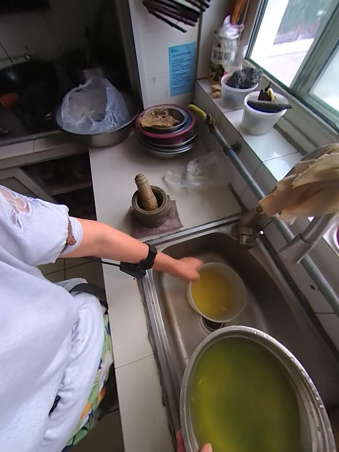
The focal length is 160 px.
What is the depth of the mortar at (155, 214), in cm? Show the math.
Opposite edges: (150, 185), (150, 227)
Real size ≈ 13.5 cm
Size in pixels = 227 − 185 = 42 px
Depth = focal length × real size / size in pixels = 160 × 13.5 / 42 = 51.4 cm
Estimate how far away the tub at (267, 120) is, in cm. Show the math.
Opposite edges: (243, 108), (290, 108)
Real size ≈ 14.3 cm
Size in pixels = 290 − 243 = 47 px
Depth = focal length × real size / size in pixels = 160 × 14.3 / 47 = 48.7 cm
